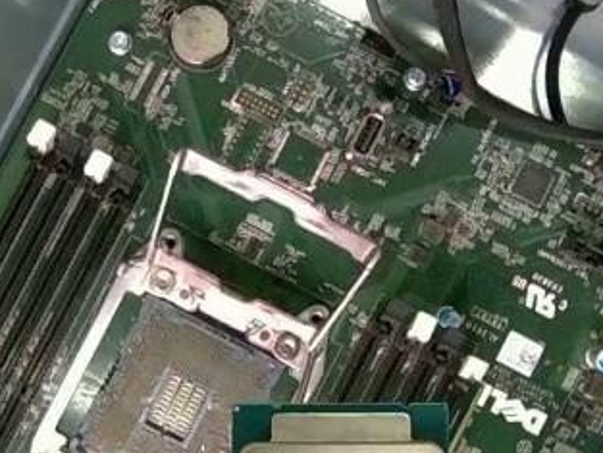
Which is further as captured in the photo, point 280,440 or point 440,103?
point 440,103

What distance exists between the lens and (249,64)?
0.259 meters

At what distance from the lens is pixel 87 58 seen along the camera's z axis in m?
0.257

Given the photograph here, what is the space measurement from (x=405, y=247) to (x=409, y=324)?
2.9 centimetres

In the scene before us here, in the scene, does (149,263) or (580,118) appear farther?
(580,118)

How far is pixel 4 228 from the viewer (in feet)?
0.826

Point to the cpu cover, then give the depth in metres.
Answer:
[270,201], 0.257 metres

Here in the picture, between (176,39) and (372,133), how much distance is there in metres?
0.073

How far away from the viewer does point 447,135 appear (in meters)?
0.261

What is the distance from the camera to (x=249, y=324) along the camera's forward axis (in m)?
0.250

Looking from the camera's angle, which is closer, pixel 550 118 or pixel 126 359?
pixel 126 359

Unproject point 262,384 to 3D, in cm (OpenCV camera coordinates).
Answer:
(-1.3, 5.2, 25.3)

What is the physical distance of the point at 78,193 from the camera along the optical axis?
10.00 inches

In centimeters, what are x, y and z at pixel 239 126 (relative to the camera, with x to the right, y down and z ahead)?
(-2.1, -3.4, 25.8)

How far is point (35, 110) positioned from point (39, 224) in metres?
0.039

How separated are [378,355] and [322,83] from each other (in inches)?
3.67

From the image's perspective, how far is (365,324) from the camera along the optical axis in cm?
25.7

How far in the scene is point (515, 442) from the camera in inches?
10.20
